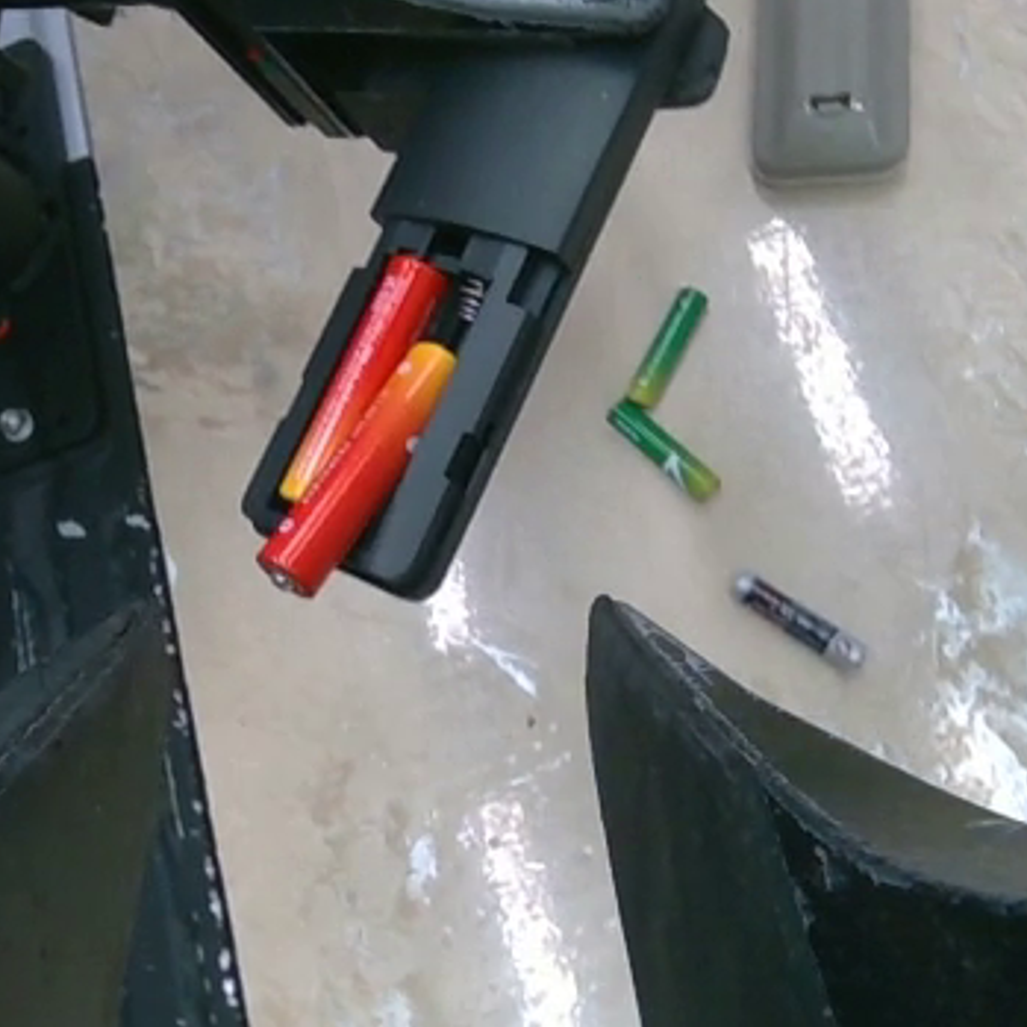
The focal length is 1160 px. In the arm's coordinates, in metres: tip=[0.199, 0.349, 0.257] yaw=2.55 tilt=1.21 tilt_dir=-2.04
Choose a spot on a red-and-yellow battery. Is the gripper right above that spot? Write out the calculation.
Red-and-yellow battery: pixel (407, 292)
Spot straight below the gripper: (623, 765)
Gap right in the picture: about 0.001 m
Gap up in the picture: about 0.055 m
Picture right, in the arm's axes = (cos(yaw), sin(yaw)) = (cos(2.55), sin(2.55)) = (-0.830, 0.558)
Picture up, in the arm's axes = (-sin(yaw), cos(yaw)) = (-0.558, -0.830)
Move = gap right * picture right + gap up * picture up = 0.001 * (-0.830, 0.558) + 0.055 * (-0.558, -0.830) = (-0.032, -0.045) m
New position = tip + move = (0.199, 0.349) + (-0.032, -0.045) = (0.167, 0.304) m
Length of the move = sqrt((-0.032)^2 + (-0.045)^2) = 0.055 m
Lined up (within 0.02 m)? 0.055 >= 0.02, so no
